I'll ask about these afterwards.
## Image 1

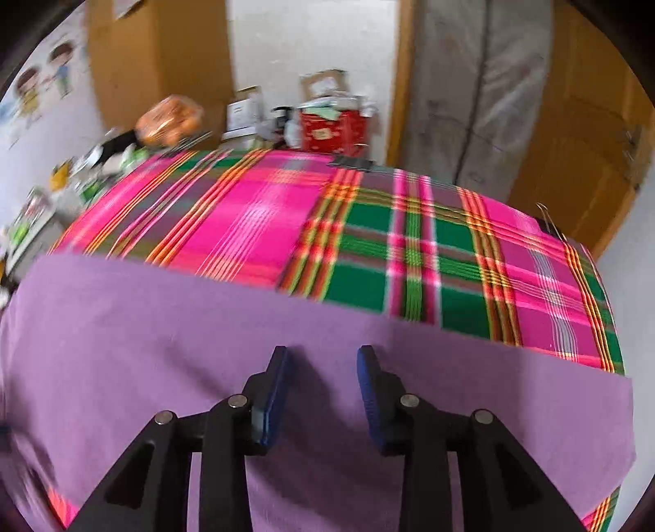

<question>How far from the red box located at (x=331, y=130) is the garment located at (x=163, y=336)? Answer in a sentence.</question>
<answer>A string stretched from the garment located at (x=163, y=336) to the red box located at (x=331, y=130) would measure 111.9 cm.</answer>
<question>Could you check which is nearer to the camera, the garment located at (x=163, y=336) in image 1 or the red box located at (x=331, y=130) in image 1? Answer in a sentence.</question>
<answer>Between the garment located at (x=163, y=336) in image 1 and the red box located at (x=331, y=130) in image 1, the one closer to the camera is the garment.</answer>
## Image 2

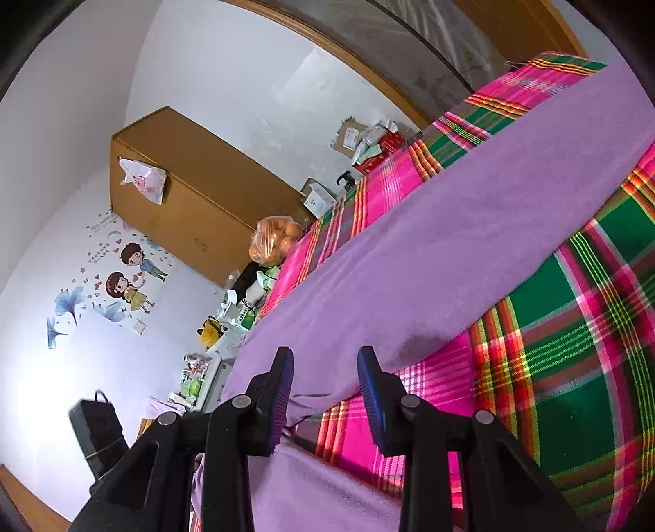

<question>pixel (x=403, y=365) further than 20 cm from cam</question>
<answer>no</answer>
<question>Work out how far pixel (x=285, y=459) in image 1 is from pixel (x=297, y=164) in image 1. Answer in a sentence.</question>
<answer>A straight line from pixel (x=285, y=459) in image 1 to pixel (x=297, y=164) in image 1 would be 30.4 cm long.</answer>
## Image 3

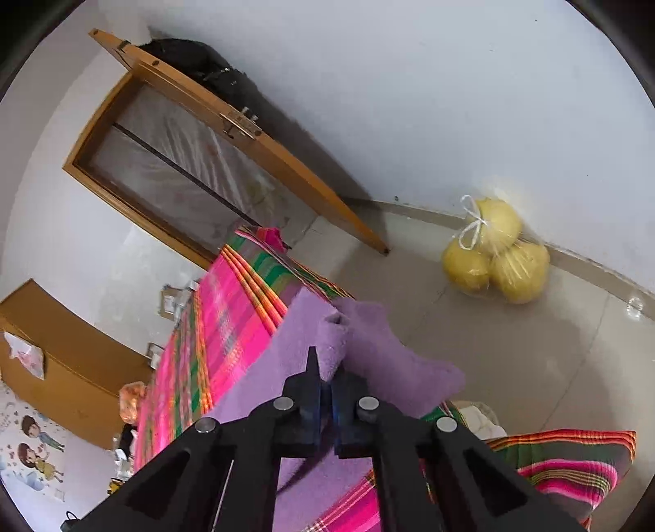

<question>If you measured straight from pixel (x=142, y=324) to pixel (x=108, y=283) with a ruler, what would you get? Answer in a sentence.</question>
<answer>The 3D distance between pixel (x=142, y=324) and pixel (x=108, y=283) comes to 42.4 cm.</answer>
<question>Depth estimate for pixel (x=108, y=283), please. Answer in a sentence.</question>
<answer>The range from the camera to pixel (x=108, y=283) is 134.1 cm.</answer>
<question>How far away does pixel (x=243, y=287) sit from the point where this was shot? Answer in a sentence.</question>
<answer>The distance from the camera to pixel (x=243, y=287) is 34.3 cm.</answer>
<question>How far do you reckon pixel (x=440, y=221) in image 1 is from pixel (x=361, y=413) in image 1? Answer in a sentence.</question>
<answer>A straight line from pixel (x=440, y=221) in image 1 to pixel (x=361, y=413) in image 1 would be 19.1 cm long.</answer>
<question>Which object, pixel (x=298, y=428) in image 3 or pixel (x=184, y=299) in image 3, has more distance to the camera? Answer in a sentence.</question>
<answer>Comparing how far pixel (x=298, y=428) in image 3 and pixel (x=184, y=299) in image 3 are from the camera, the farther is pixel (x=184, y=299) in image 3.</answer>
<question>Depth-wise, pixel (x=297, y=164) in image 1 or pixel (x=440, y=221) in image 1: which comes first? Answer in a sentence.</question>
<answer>Of pixel (x=297, y=164) in image 1 and pixel (x=440, y=221) in image 1, the shallower in depth is pixel (x=440, y=221) in image 1.</answer>
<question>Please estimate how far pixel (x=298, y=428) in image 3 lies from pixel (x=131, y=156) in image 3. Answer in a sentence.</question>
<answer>The distance from pixel (x=298, y=428) in image 3 to pixel (x=131, y=156) in image 3 is 218.1 cm.</answer>
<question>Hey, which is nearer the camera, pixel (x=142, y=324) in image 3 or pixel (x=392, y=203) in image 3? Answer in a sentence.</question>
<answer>Out of pixel (x=142, y=324) in image 3 and pixel (x=392, y=203) in image 3, closest to the camera is pixel (x=392, y=203) in image 3.</answer>
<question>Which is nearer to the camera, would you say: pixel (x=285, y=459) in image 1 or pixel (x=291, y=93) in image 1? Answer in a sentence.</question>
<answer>Of pixel (x=291, y=93) in image 1 and pixel (x=285, y=459) in image 1, the one nearer the lens is pixel (x=285, y=459) in image 1.</answer>
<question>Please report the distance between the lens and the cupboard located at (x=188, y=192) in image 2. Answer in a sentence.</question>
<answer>The cupboard located at (x=188, y=192) in image 2 sits 123.1 cm from the camera.</answer>
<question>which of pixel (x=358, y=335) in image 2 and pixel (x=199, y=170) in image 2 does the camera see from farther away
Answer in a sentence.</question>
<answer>Between pixel (x=358, y=335) in image 2 and pixel (x=199, y=170) in image 2, the one lying at greater depth is pixel (x=199, y=170) in image 2.</answer>
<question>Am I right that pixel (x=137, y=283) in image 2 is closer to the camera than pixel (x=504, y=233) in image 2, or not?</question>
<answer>no</answer>
